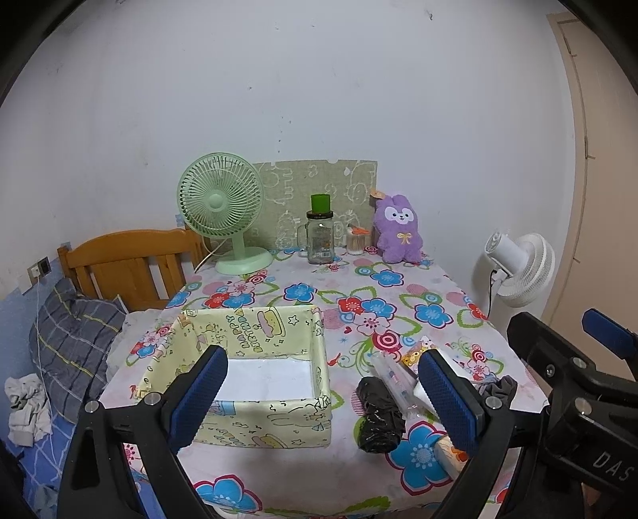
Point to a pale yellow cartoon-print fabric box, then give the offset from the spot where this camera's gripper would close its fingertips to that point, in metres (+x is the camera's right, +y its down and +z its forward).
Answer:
[255, 423], offset (-0.062, 0.101, 0.067)

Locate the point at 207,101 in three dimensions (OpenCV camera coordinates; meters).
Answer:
(-0.366, -0.570, 0.569)

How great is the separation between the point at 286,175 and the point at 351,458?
729mm

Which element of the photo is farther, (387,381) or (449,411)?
(387,381)

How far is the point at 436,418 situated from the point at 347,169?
0.693m

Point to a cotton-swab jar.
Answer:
(356, 240)

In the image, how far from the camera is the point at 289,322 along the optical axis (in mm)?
325

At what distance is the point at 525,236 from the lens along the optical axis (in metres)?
0.681

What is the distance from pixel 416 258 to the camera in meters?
0.675

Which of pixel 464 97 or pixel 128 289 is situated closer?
pixel 464 97

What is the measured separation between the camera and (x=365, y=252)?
2.503 feet

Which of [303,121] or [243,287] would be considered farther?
[303,121]

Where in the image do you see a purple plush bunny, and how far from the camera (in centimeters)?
[399, 230], 66.8 centimeters

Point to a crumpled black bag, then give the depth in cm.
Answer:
(377,415), 23.9 cm

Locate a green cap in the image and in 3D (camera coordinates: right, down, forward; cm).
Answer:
(320, 203), at (-0.1, -20.0, 62.6)

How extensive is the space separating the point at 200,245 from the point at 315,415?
28.62 inches

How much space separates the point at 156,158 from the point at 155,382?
2.589 feet

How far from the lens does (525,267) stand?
62.8 cm

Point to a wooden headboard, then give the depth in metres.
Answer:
[128,260], 0.761 metres

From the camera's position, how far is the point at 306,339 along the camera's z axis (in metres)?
0.335

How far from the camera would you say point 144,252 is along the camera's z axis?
75.0 cm

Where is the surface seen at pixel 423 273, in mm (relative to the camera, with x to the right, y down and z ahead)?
(273, -15, 617)

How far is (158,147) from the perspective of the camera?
2.032 ft
